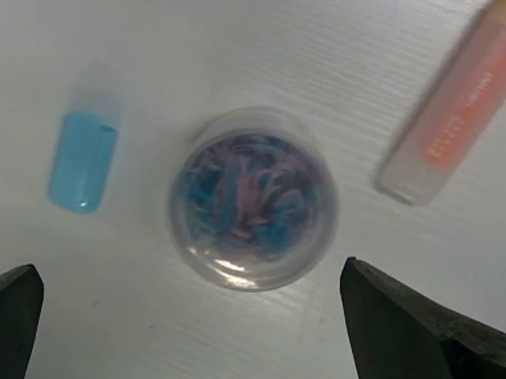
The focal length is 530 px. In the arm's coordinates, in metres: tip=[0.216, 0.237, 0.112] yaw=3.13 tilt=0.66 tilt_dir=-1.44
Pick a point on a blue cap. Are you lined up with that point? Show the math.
Blue cap: pixel (86, 142)
Spot straight below the gripper: (206, 236)
Error right in the picture: about -0.052 m
Error up in the picture: about 0.030 m
Picture right, in the arm's axes = (cos(yaw), sin(yaw)) = (cos(3.13), sin(3.13)) = (-1.000, 0.012)
Picture up, in the arm's axes = (-sin(yaw), cos(yaw)) = (-0.012, -1.000)
Move = error right * picture right + error up * picture up = -0.052 * (-1.000, 0.012) + 0.030 * (-0.012, -1.000) = (0.052, -0.031) m
Goal = tip + move = (0.216, 0.237) + (0.052, -0.031) = (0.268, 0.206) m
Length of the move = sqrt(0.052^2 + (-0.031)^2) = 0.061 m
Lined up (within 0.02 m)? 0.061 >= 0.02, so no
